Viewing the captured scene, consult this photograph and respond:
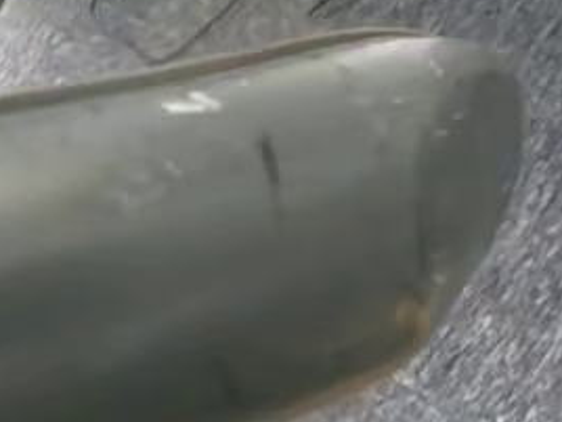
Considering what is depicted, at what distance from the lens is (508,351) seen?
682 mm

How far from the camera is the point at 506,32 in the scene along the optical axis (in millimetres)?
807

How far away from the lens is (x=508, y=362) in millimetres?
679

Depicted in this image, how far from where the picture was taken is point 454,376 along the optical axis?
2.281 ft

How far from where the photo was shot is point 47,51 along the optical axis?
4.023ft
